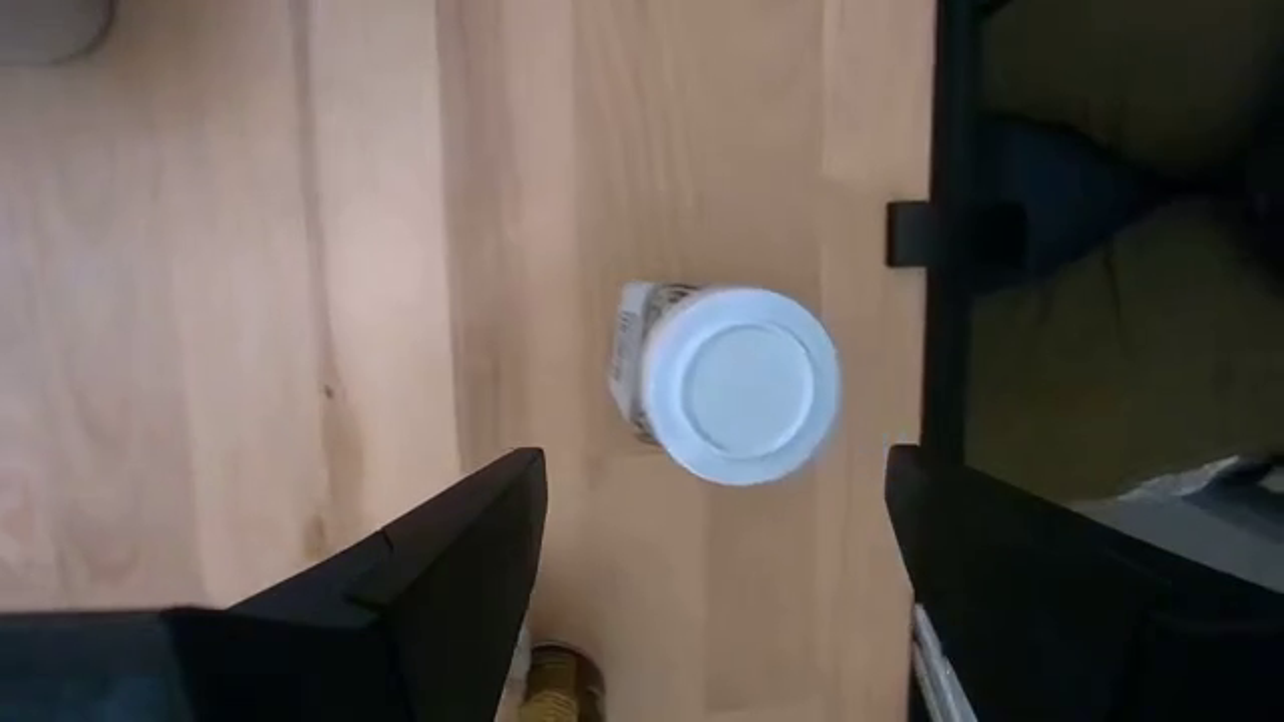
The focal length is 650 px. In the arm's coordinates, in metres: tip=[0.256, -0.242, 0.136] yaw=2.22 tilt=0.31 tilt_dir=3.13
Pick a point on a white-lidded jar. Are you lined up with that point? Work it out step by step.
White-lidded jar: at (725, 364)
Going straight down, the gripper lands at: (665, 440)
Gap right in the image ≈ 0.014 m
Gap up in the image ≈ 0.016 m
Image right, in the arm's axes = (cos(yaw), sin(yaw)) = (cos(2.22), sin(2.22)) = (-0.605, 0.797)
Image up, in the arm's axes = (-sin(yaw), cos(yaw)) = (-0.797, -0.605)
Move = gap right * image right + gap up * image up = 0.014 * (-0.605, 0.797) + 0.016 * (-0.797, -0.605) = (-0.021, 0.001) m
New position = tip + move = (0.256, -0.242) + (-0.021, 0.001) = (0.235, -0.241) m
Length of the move = sqrt((-0.021)^2 + 0.001^2) = 0.021 m
Lined up (within 0.02 m)? 0.021 >= 0.02, so no
